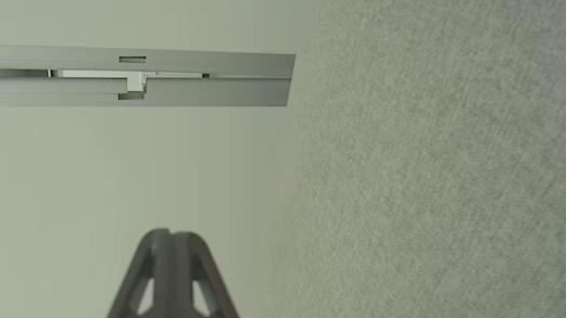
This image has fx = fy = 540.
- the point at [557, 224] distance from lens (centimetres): 17.5
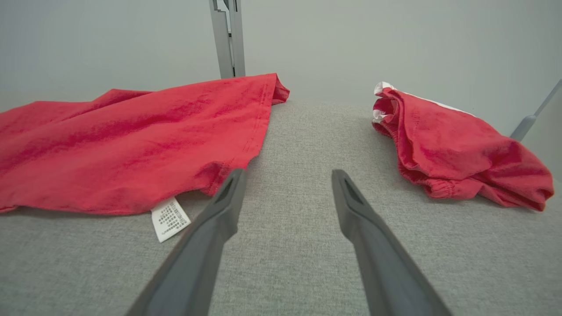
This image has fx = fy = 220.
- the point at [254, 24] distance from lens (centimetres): 56.6
